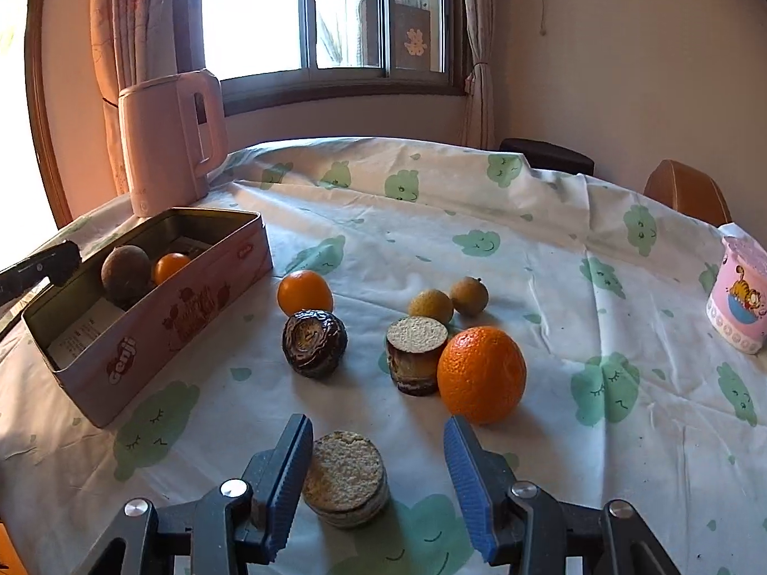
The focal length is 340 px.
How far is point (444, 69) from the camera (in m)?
1.69
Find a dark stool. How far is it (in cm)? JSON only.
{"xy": [543, 155], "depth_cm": 155.1}
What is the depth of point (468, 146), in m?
2.02
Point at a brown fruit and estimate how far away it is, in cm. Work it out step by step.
Pixel: (469, 293)
Opposite edges: (457, 282), (481, 311)
Size in pixels = √((481 − 457)² + (311 − 282)²) = 38 px
Physical size ≈ 2.5 cm
Distance from the camera = focal length × physical size ÷ size in pixels = 340 × 2.5 ÷ 38 = 22.4 cm
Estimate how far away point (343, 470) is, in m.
0.12
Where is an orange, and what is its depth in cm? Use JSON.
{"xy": [481, 368], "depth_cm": 14.2}
